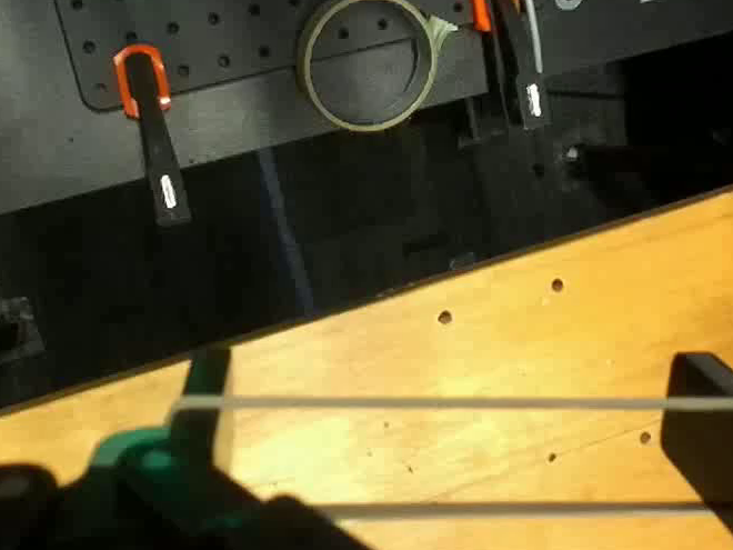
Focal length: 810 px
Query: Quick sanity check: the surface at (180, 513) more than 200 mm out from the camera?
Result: No.
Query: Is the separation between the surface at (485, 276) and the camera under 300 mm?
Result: No.
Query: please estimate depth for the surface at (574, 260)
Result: Approximately 556 mm.
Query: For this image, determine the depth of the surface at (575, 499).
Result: Roughly 586 mm from the viewpoint.
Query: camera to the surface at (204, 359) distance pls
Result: 148 mm, roughly.
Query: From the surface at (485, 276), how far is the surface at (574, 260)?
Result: 62 mm
